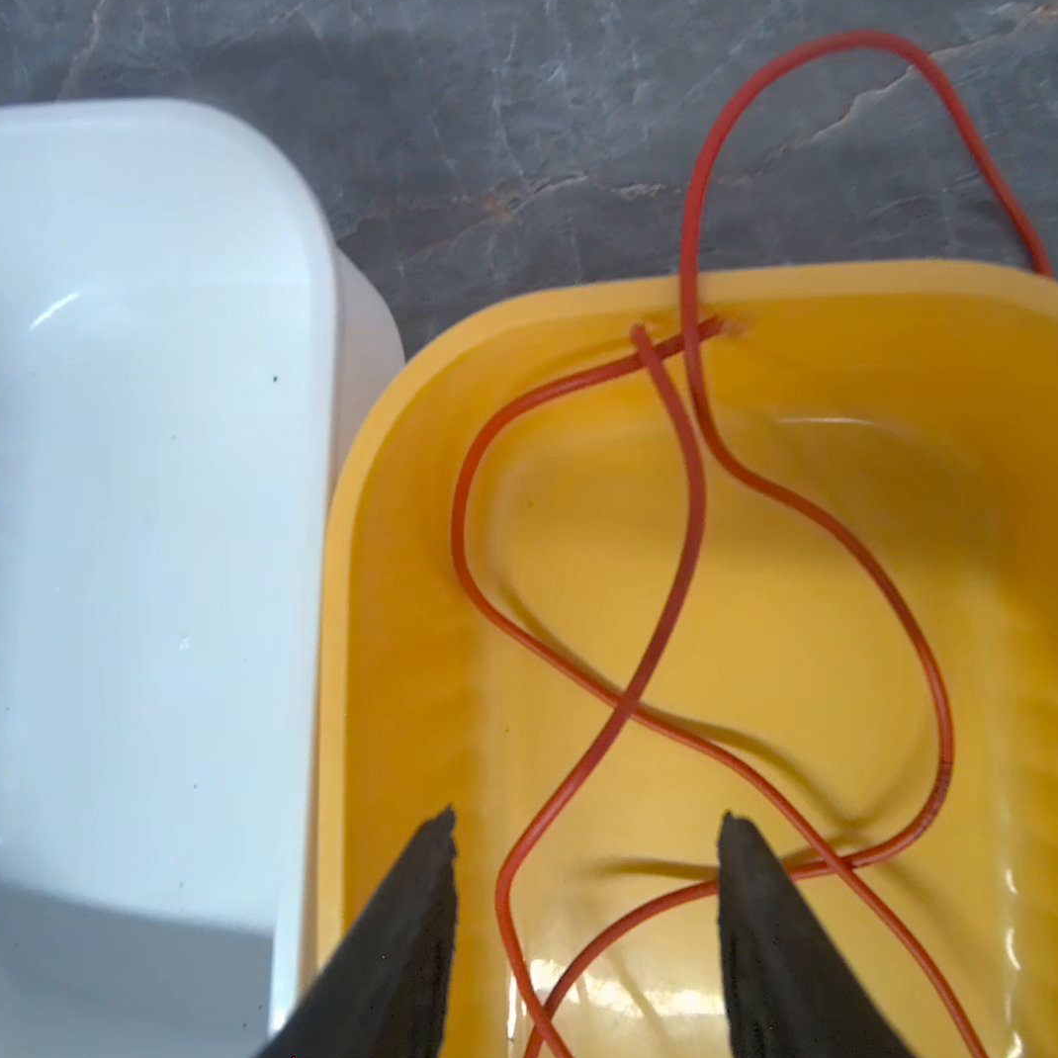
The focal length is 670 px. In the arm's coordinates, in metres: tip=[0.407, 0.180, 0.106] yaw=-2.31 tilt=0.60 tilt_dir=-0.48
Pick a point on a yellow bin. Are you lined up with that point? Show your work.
Yellow bin: at (945, 395)
Spot straight below the gripper: (634, 713)
Gap right in the image ~ 0.073 m
Gap up in the image ~ 0.074 m
Image right, in the arm's axes = (cos(yaw), sin(yaw)) = (cos(-2.31), sin(-2.31)) = (-0.674, -0.739)
Image up, in the arm's axes = (-sin(yaw), cos(yaw)) = (0.739, -0.674)
Move = gap right * image right + gap up * image up = 0.073 * (-0.674, -0.739) + 0.074 * (0.739, -0.674) = (0.005, -0.104) m
Target = tip + move = (0.407, 0.180) + (0.005, -0.104) = (0.412, 0.076) m
Distance to move = sqrt(0.005**2 + (-0.104)**2) = 0.104 m
Lined up (within 0.02 m)? 0.104 >= 0.02, so no
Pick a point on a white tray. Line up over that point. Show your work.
White tray: at (62, 354)
Spot straight below the gripper: (634, 713)
Gap right in the image ~ -0.185 m
Gap up in the image ~ 0.102 m
Image right, in the arm's axes = (cos(yaw), sin(yaw)) = (cos(-2.31), sin(-2.31)) = (-0.674, -0.739)
Image up, in the arm's axes = (-sin(yaw), cos(yaw)) = (0.739, -0.674)
Move = gap right * image right + gap up * image up = -0.185 * (-0.674, -0.739) + 0.102 * (0.739, -0.674) = (0.200, 0.068) m
Target = tip + move = (0.407, 0.180) + (0.200, 0.068) = (0.607, 0.248) m
Distance to move = sqrt(0.200**2 + 0.068**2) = 0.211 m
Lined up to begin with (within 0.02 m)? 0.211 >= 0.02, so no
